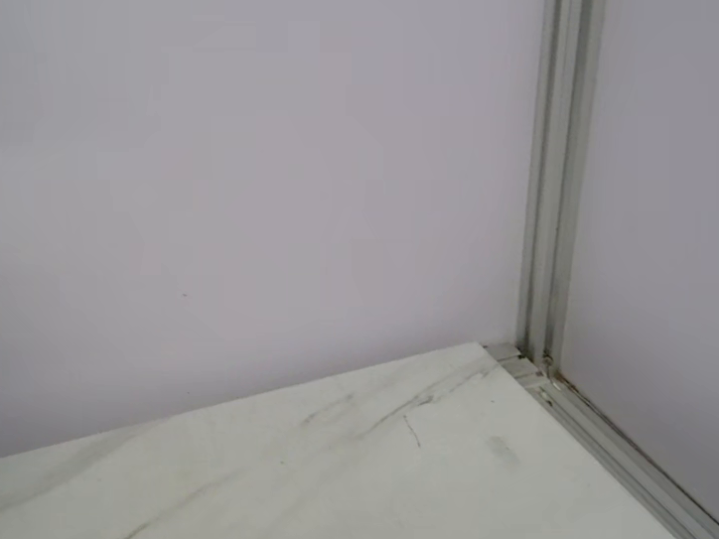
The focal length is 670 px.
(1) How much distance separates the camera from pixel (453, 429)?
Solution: 49.0 cm.
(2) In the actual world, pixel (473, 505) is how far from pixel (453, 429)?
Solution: 7.8 cm.
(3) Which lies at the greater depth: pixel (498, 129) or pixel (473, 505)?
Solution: Pixel (498, 129).
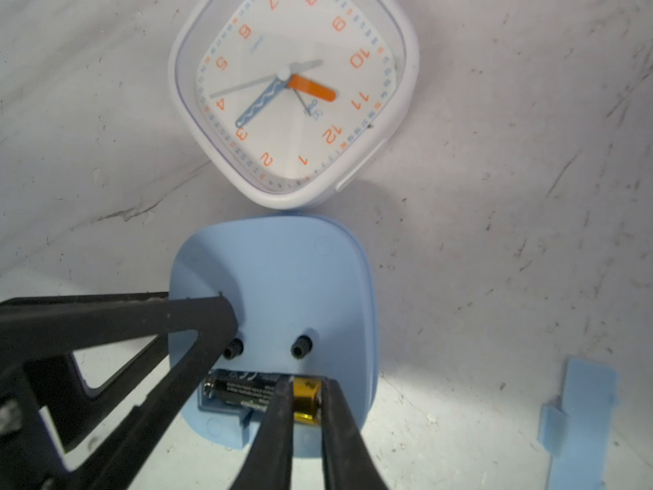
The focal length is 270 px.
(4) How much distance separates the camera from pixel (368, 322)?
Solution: 10.3 cm.
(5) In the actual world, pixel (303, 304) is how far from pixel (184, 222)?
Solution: 10.2 cm.
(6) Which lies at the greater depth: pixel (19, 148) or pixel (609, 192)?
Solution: Pixel (19, 148).
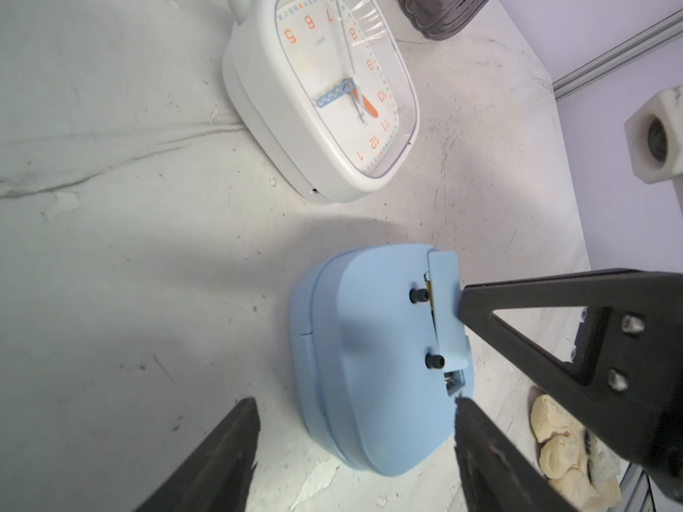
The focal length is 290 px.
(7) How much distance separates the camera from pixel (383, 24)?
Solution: 15.2 cm.
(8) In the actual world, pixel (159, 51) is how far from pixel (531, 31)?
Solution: 68.2 cm.
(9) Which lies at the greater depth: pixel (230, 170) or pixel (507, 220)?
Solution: Pixel (507, 220).
